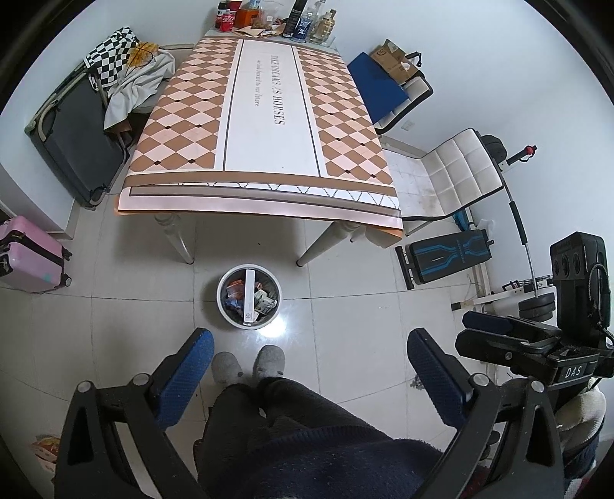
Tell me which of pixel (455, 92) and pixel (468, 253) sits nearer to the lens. pixel (455, 92)
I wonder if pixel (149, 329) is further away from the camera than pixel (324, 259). No
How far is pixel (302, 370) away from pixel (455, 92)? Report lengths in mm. 2047
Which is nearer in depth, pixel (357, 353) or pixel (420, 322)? pixel (357, 353)
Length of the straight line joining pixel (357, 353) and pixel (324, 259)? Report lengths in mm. 523
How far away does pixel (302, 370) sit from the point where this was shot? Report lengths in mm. 1030
